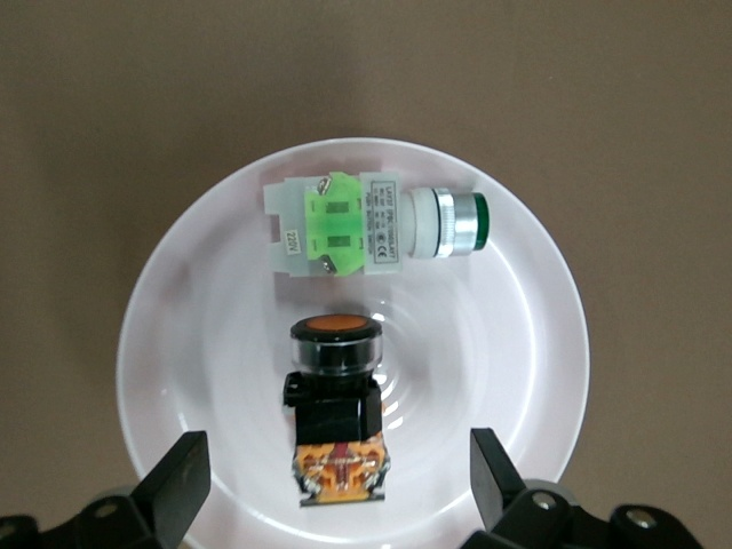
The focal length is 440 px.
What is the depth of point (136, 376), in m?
0.167
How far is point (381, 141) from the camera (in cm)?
16.6
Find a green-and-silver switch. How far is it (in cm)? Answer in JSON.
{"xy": [366, 224], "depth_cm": 15.6}
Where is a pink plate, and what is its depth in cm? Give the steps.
Location: (184, 332)
Opposite edges: (119, 343), (588, 343)
Apparent size = 588 − 119 = 469 px
Real size ≈ 18.3 cm
Depth = focal length × real size ÷ apparent size = 440 × 18.3 ÷ 469 = 17.2 cm
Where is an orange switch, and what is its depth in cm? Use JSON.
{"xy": [334, 413], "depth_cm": 15.9}
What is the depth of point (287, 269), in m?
0.165
